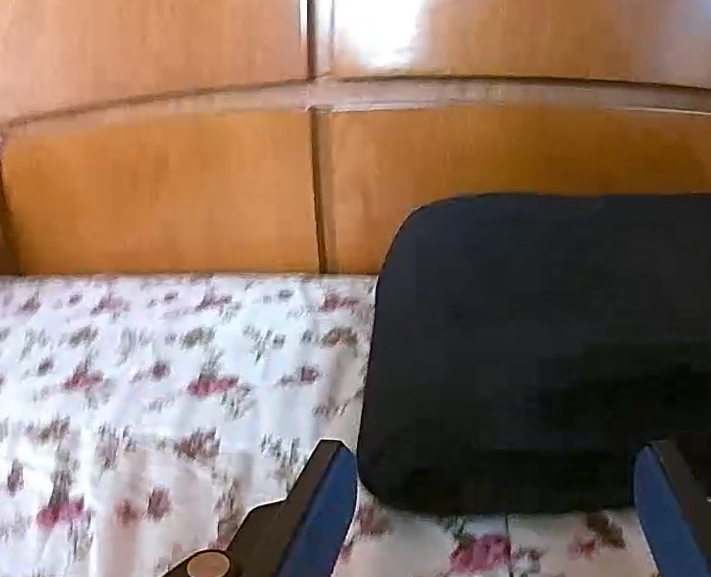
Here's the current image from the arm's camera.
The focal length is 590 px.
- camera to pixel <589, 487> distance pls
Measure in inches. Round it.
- 8 in
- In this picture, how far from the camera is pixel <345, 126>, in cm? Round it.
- 46 cm
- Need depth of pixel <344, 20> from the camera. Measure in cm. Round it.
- 43 cm
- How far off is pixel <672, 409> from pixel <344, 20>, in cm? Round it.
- 38 cm
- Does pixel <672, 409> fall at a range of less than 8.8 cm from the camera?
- no
